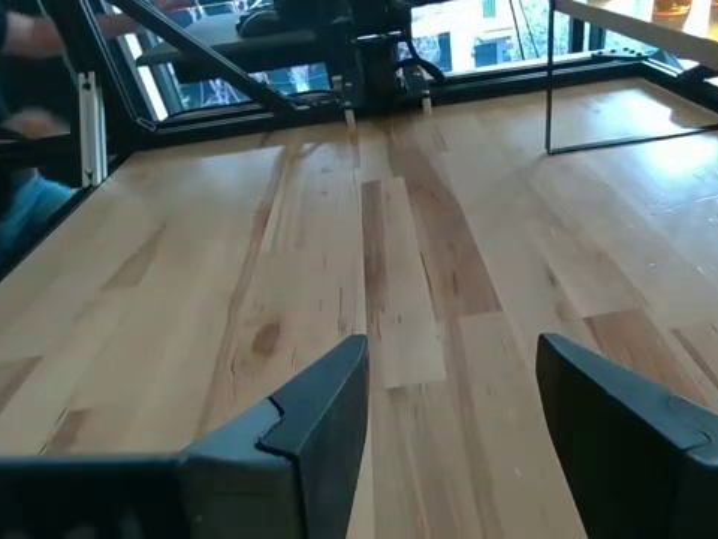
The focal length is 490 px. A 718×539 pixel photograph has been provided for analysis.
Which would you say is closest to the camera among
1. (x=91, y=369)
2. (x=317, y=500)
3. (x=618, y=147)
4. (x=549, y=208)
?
(x=317, y=500)

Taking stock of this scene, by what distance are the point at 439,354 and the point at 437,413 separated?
43 mm

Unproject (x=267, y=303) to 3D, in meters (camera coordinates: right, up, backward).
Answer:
(-0.064, -0.024, -0.353)

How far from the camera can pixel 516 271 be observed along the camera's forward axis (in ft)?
1.08

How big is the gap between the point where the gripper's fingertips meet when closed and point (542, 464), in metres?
0.14

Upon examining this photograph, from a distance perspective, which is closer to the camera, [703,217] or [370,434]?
[370,434]

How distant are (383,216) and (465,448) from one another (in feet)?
0.80

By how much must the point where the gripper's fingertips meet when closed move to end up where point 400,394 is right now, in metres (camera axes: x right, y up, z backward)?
(0.000, -0.049, -0.154)

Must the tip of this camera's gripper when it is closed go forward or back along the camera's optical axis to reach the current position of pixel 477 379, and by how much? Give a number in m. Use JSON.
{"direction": "forward", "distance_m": 0.152}

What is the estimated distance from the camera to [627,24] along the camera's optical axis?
0.29 metres

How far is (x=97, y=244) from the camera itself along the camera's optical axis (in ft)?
1.57

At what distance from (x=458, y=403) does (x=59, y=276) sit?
14.45 inches

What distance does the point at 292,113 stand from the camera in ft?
2.22

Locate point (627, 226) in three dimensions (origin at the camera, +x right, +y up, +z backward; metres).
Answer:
(0.206, 0.033, -0.350)

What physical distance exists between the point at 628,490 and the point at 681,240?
327mm

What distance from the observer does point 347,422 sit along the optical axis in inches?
3.22

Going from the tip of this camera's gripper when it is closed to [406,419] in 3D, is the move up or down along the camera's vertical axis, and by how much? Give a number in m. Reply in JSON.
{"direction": "down", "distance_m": 0.058}

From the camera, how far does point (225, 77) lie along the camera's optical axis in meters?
0.65

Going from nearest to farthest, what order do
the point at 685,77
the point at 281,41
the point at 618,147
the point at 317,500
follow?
1. the point at 317,500
2. the point at 618,147
3. the point at 685,77
4. the point at 281,41

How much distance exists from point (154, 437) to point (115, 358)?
8.5 cm

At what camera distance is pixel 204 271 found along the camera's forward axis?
1.327ft

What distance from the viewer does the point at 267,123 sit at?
0.69 meters

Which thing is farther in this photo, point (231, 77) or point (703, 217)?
point (231, 77)

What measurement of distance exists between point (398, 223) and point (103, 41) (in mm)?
477

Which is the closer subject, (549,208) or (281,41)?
(549,208)

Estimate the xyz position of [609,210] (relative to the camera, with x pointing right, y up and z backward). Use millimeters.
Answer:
(205, 48, -375)

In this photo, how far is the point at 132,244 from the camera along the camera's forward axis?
46.7 cm
